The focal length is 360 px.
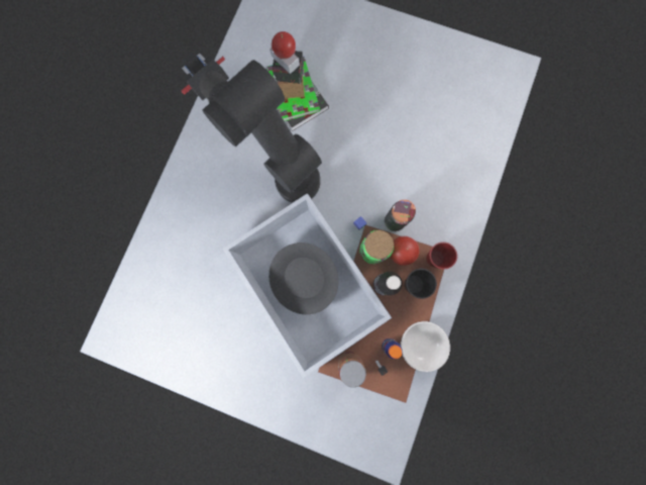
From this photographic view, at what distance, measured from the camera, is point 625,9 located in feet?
6.239

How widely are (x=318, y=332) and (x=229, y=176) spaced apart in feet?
1.730

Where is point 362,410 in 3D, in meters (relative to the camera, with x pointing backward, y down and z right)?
(-0.976, 0.455, 0.108)

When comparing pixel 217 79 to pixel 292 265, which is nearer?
pixel 217 79

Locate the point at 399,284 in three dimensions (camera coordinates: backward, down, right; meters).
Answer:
(-0.855, 0.099, 0.181)

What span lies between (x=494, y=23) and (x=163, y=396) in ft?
8.216

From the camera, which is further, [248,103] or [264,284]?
[264,284]

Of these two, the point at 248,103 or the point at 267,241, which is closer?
the point at 248,103

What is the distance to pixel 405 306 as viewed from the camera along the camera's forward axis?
101.2 cm

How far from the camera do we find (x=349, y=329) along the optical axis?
1.004m

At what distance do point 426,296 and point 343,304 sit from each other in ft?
0.745

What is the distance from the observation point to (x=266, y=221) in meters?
0.932

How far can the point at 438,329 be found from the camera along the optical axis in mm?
972

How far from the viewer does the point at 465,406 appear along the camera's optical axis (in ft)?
5.385

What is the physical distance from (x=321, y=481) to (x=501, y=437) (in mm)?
830

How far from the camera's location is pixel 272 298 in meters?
1.020

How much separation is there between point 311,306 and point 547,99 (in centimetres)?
172.3

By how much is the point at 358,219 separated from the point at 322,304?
0.854 ft

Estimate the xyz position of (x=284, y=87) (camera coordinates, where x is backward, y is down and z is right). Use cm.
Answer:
(-100.9, -43.4, -10.9)

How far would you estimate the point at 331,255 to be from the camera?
3.392ft

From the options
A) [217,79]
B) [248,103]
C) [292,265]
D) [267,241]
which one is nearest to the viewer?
[248,103]

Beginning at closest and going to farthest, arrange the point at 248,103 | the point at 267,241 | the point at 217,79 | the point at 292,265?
1. the point at 248,103
2. the point at 217,79
3. the point at 292,265
4. the point at 267,241

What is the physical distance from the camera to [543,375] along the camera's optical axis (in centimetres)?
165.3
